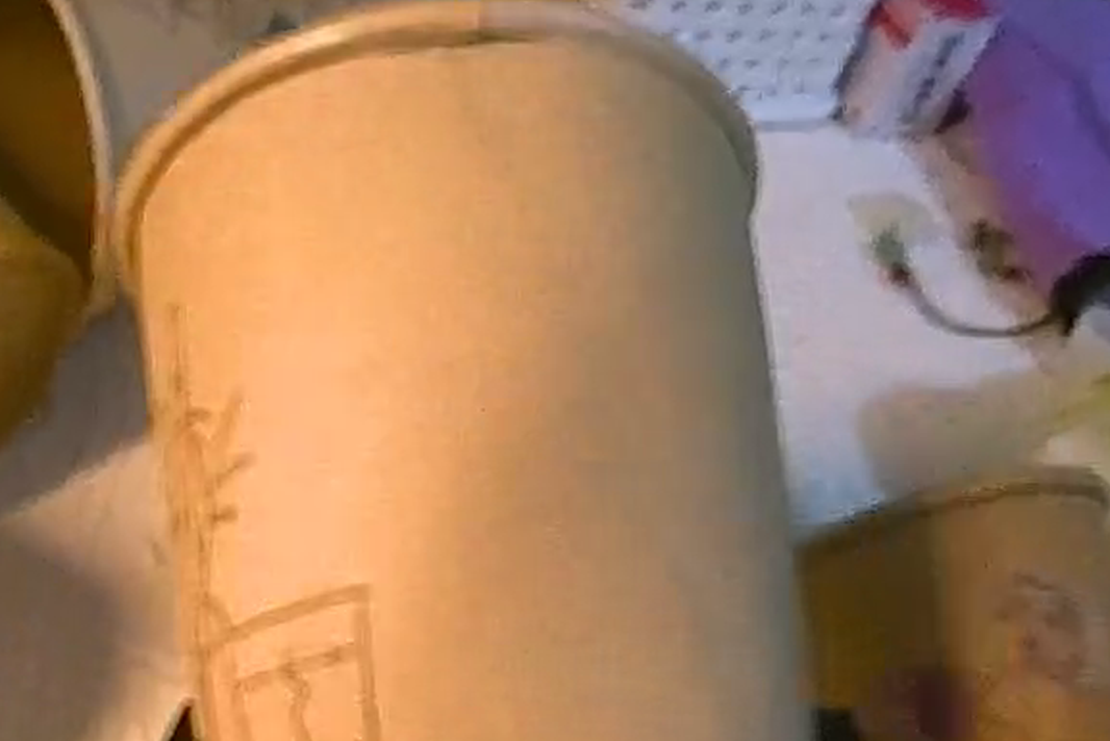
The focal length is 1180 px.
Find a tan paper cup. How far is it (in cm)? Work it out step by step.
Location: (435, 260)
Opposite edges: (174, 529), (779, 470)
Size in the image = √((779 − 174)² + (529 − 470)²) = 608 px
Real size ≈ 5.4 cm
Depth = focal length × real size ÷ size in the image = 1180 × 5.4 ÷ 608 = 10.5 cm
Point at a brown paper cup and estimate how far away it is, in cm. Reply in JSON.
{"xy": [980, 626], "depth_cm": 14.4}
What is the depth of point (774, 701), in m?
0.10
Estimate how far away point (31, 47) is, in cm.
20.4
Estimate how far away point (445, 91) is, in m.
0.10
